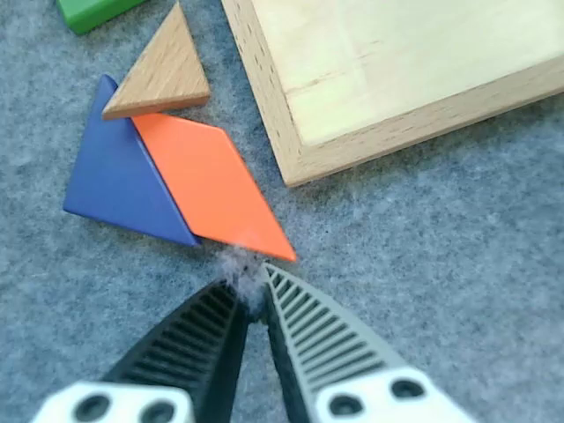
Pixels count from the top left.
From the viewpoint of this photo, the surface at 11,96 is 6 inches away.
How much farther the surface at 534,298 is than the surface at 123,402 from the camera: 2 inches.
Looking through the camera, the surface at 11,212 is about 6 inches away.
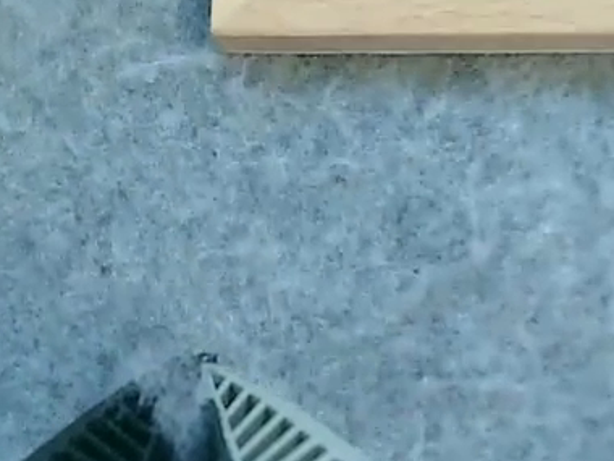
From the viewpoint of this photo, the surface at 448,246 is 5 inches away.
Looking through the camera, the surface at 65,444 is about 4 inches away.
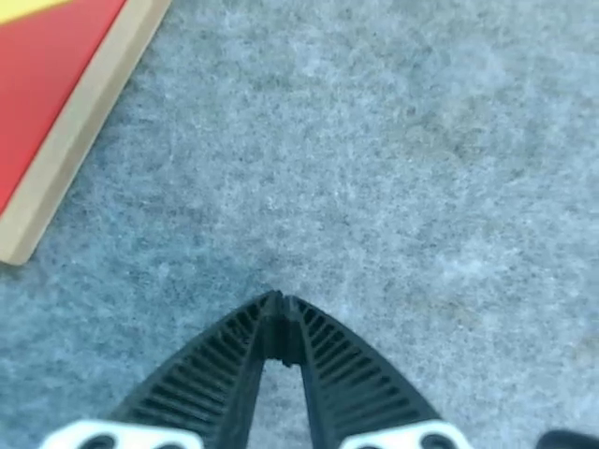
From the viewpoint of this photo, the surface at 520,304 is 5 inches away.
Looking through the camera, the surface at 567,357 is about 5 inches away.
